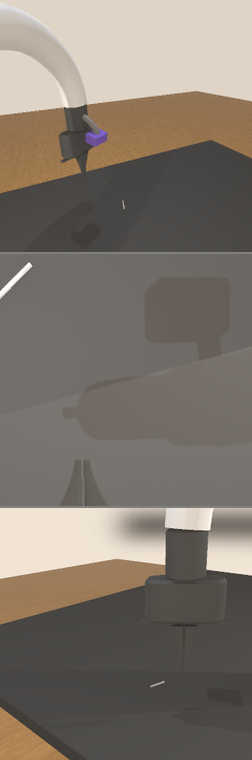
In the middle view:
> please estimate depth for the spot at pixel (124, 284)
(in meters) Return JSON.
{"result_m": 0.209}
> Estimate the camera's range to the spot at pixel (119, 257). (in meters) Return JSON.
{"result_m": 0.206}
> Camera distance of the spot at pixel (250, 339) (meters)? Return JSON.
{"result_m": 0.233}
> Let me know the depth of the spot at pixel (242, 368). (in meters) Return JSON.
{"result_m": 0.235}
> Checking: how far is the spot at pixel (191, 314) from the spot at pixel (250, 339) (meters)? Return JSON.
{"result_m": 0.050}
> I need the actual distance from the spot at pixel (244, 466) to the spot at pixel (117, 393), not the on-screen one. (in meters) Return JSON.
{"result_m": 0.125}
